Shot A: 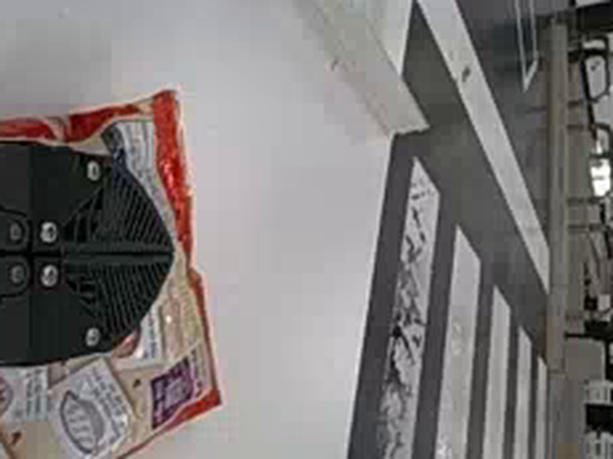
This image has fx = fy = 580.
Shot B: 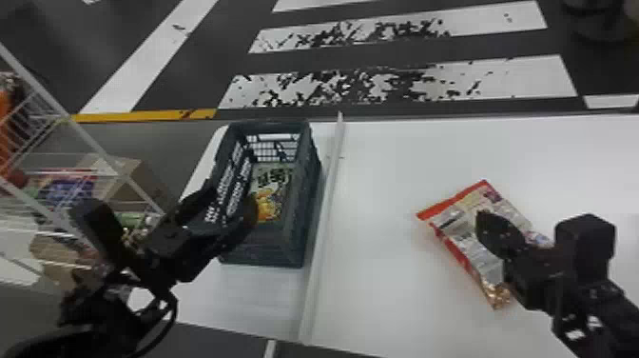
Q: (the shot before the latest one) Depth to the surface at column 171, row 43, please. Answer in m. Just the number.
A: 0.365
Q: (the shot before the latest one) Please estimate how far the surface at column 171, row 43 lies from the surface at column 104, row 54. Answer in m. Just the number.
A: 0.055
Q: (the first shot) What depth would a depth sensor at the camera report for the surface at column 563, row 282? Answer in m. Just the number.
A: 6.327
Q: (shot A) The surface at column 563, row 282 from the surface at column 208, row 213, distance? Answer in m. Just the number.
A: 6.680
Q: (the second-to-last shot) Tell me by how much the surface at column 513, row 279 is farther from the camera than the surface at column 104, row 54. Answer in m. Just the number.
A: 4.322
